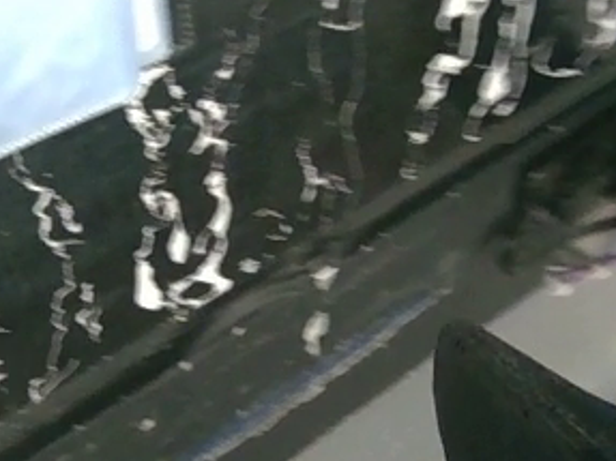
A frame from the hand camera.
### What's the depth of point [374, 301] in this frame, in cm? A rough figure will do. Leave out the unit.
44

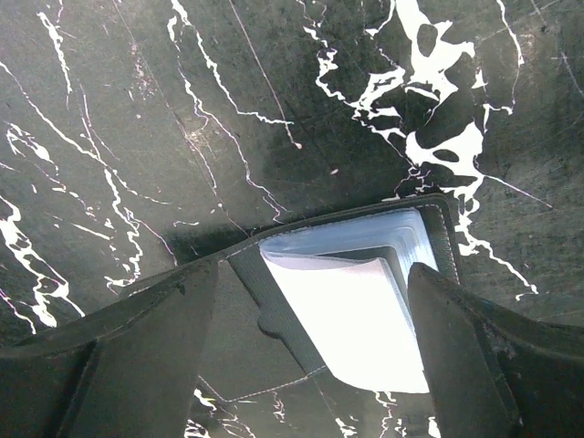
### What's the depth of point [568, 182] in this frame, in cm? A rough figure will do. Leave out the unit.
14

